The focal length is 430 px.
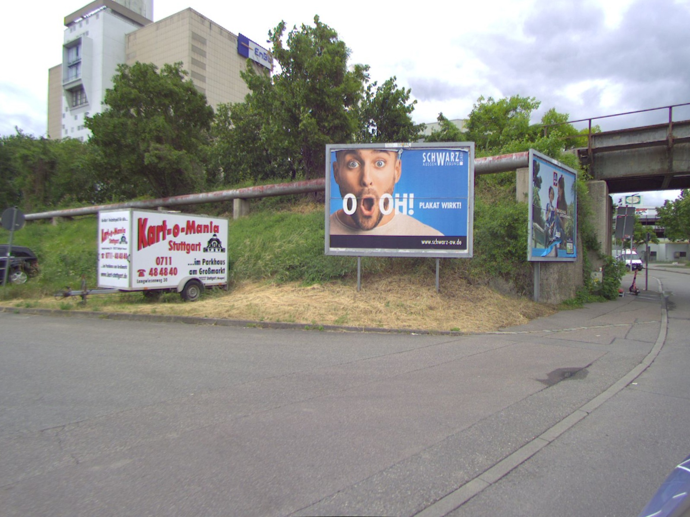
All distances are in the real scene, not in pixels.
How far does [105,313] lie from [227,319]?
2.79 meters

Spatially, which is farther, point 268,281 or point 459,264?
point 268,281

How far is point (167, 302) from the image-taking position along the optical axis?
35.8ft

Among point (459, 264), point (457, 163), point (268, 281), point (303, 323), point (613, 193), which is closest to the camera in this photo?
point (303, 323)

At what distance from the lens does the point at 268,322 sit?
8.56 metres

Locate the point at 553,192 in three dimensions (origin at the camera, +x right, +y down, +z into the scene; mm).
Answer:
(6097, -1854, 12504)

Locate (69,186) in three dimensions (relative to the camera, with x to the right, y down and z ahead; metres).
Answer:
(-35.05, -8.77, 54.46)

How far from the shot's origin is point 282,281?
1235cm

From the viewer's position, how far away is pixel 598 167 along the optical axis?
1659cm

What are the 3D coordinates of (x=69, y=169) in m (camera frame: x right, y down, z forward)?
(-34.48, -10.78, 53.66)

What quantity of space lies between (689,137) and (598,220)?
3862 mm

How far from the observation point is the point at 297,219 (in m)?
16.4

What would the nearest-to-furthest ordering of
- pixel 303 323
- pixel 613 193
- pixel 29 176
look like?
pixel 303 323, pixel 613 193, pixel 29 176

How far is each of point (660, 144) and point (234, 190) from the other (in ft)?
60.1

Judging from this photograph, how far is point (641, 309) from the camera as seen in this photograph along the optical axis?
1268cm

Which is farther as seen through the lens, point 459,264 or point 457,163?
point 459,264

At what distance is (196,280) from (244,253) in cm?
322

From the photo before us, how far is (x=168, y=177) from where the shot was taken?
2678cm

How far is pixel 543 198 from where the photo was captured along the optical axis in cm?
1182

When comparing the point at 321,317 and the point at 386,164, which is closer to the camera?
the point at 321,317

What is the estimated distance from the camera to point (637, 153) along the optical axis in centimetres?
1592

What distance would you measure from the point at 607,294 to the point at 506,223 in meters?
6.15

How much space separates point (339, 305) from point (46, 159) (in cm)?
4201
